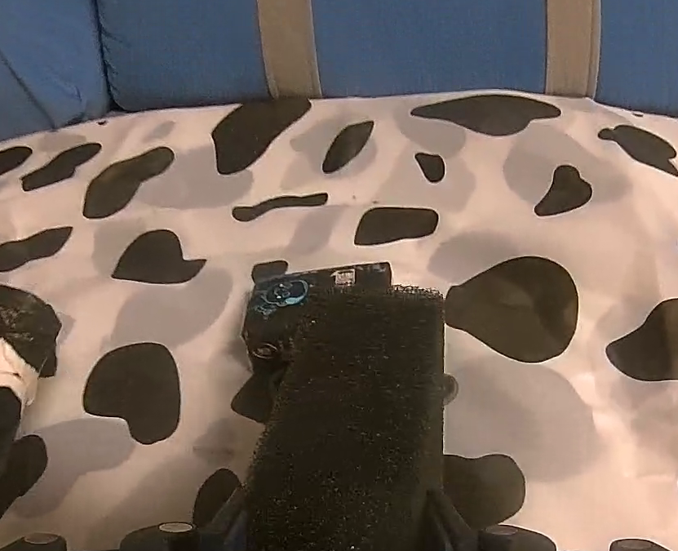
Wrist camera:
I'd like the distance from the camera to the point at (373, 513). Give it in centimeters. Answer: about 11.8 centimeters
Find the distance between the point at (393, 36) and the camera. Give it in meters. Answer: about 0.446 meters
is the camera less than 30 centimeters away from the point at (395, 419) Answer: yep
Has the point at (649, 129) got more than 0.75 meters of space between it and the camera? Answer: nope
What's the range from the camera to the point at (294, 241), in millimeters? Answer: about 372 millimeters
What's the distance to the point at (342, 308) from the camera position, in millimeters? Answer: about 175 millimeters
